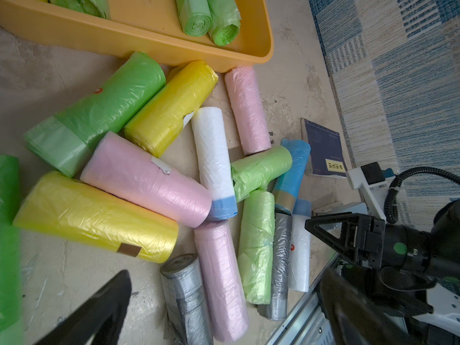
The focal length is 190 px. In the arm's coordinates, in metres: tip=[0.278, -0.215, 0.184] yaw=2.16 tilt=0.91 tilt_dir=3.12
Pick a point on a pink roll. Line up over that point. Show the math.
Pink roll: at (122, 169)
Spot straight below the gripper: (154, 246)
Error right in the picture ~ -0.037 m
Error up in the picture ~ 0.068 m
Picture right, in the arm's axes = (cos(yaw), sin(yaw)) = (cos(2.16), sin(2.16)) = (-0.556, 0.831)
Picture up, in the arm's axes = (-sin(yaw), cos(yaw)) = (-0.831, -0.556)
Move = error right * picture right + error up * picture up = -0.037 * (-0.556, 0.831) + 0.068 * (-0.831, -0.556) = (-0.036, -0.069) m
Goal = tip + move = (0.278, -0.215) + (-0.036, -0.069) = (0.242, -0.284) m
Distance to move = sqrt((-0.036)**2 + (-0.069)**2) = 0.078 m
Lined up before moving (within 0.02 m)? 0.078 >= 0.02, so no
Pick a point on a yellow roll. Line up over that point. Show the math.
Yellow roll: at (67, 210)
Spot straight below the gripper: (154, 246)
Error right in the picture ~ -0.072 m
Error up in the picture ~ 0.033 m
Picture right, in the arm's axes = (cos(yaw), sin(yaw)) = (cos(2.16), sin(2.16)) = (-0.556, 0.831)
Picture up, in the arm's axes = (-sin(yaw), cos(yaw)) = (-0.831, -0.556)
Move = error right * picture right + error up * picture up = -0.072 * (-0.556, 0.831) + 0.033 * (-0.831, -0.556) = (0.013, -0.078) m
Goal = tip + move = (0.278, -0.215) + (0.013, -0.078) = (0.291, -0.293) m
Distance to move = sqrt(0.013**2 + (-0.078)**2) = 0.079 m
Lined up before moving (within 0.02 m)? 0.079 >= 0.02, so no
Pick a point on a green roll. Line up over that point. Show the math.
Green roll: at (65, 139)
Spot straight below the gripper: (154, 246)
Error right in the picture ~ -0.081 m
Error up in the picture ~ 0.088 m
Picture right, in the arm's axes = (cos(yaw), sin(yaw)) = (cos(2.16), sin(2.16)) = (-0.556, 0.831)
Picture up, in the arm's axes = (-sin(yaw), cos(yaw)) = (-0.831, -0.556)
Move = error right * picture right + error up * picture up = -0.081 * (-0.556, 0.831) + 0.088 * (-0.831, -0.556) = (-0.028, -0.116) m
Goal = tip + move = (0.278, -0.215) + (-0.028, -0.116) = (0.250, -0.331) m
Distance to move = sqrt((-0.028)**2 + (-0.116)**2) = 0.119 m
Lined up before moving (within 0.02 m)? 0.119 >= 0.02, so no
